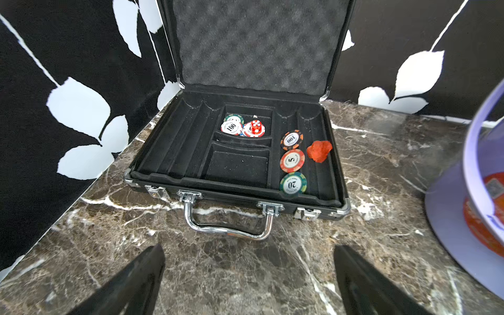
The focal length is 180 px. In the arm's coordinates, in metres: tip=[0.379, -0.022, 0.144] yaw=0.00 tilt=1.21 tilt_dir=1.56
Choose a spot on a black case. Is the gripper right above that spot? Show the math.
Black case: at (263, 48)
Spot straight below the gripper: (244, 289)
Offset right in the picture ≈ 0.030 m
Offset up in the picture ≈ 0.310 m
Picture right, in the arm's axes = (cos(yaw), sin(yaw)) = (cos(0.00), sin(0.00)) = (1.000, 0.000)
Picture up, in the arm's axes = (-sin(yaw), cos(yaw)) = (0.000, 1.000)
Move = offset right * picture right + offset up * picture up = 0.030 * (1.000, 0.000) + 0.310 * (0.000, 1.000) = (0.030, 0.310) m
Target = tip + move = (0.379, -0.022) + (0.030, 0.310) = (0.409, 0.288) m
Distance to move = sqrt(0.030^2 + 0.310^2) = 0.311 m
Lined up (within 0.02 m)? 0.311 >= 0.02, so no
